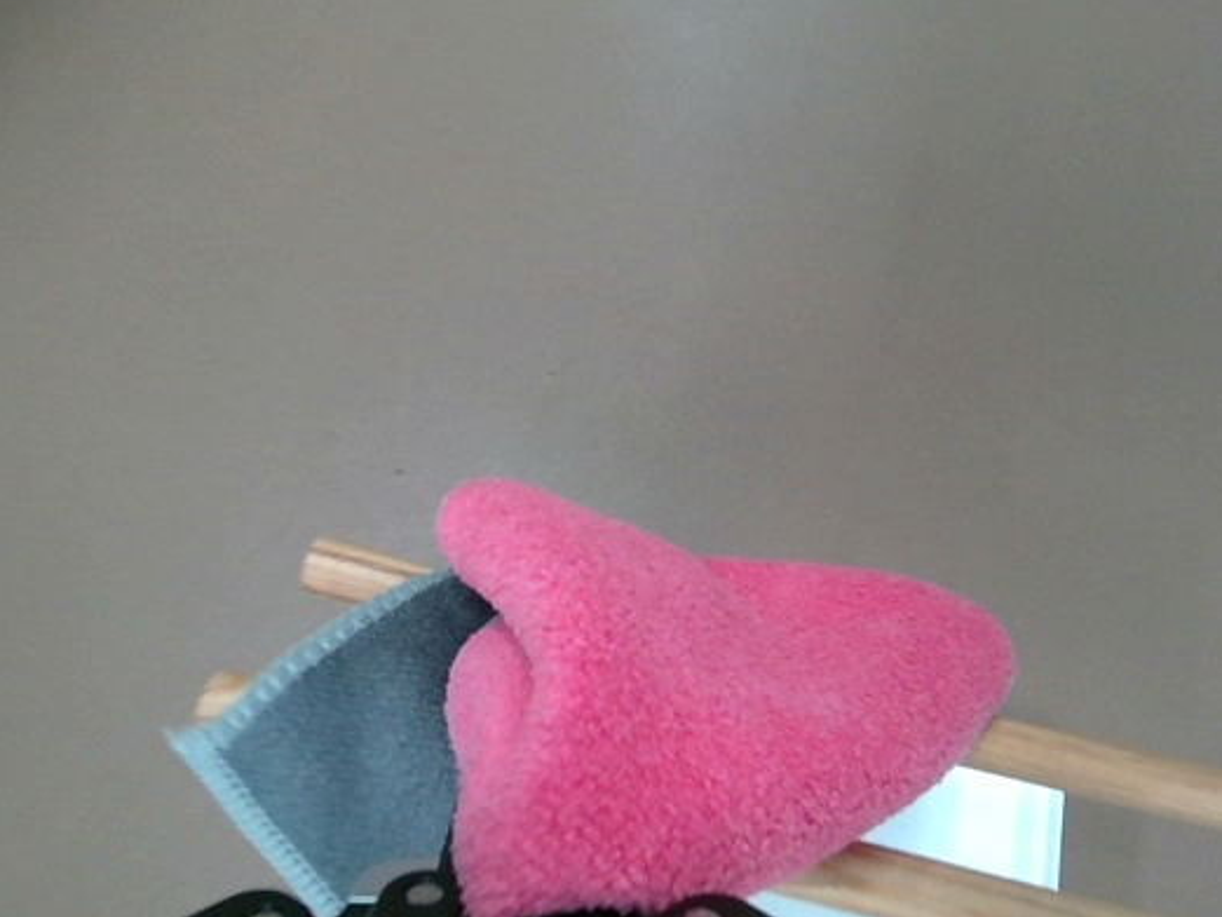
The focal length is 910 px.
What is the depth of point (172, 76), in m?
0.424
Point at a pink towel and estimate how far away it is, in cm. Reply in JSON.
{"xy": [683, 725], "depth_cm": 13.0}
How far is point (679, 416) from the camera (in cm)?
35.5
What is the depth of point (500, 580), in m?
0.154
